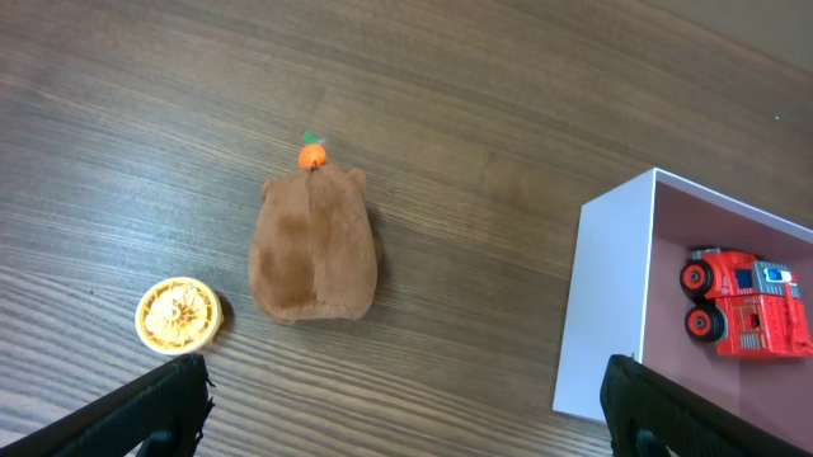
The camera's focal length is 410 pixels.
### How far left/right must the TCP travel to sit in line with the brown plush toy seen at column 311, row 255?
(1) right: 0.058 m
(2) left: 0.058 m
(2) left: 0.058 m

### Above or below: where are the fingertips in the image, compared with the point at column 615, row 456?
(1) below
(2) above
(2) above

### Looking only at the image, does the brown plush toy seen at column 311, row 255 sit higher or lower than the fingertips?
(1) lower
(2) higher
(2) higher

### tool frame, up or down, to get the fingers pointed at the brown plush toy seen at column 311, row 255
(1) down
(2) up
(1) down

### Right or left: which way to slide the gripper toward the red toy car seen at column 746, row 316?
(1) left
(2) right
(2) right

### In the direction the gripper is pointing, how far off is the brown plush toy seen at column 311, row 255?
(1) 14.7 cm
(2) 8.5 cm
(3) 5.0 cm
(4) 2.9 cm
(1) 14.7 cm

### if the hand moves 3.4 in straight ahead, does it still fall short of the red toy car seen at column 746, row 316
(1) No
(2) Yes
(2) Yes

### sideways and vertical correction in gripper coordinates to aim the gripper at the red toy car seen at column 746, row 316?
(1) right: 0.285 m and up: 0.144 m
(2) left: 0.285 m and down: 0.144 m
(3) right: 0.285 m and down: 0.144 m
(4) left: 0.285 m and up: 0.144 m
(3) right: 0.285 m and down: 0.144 m

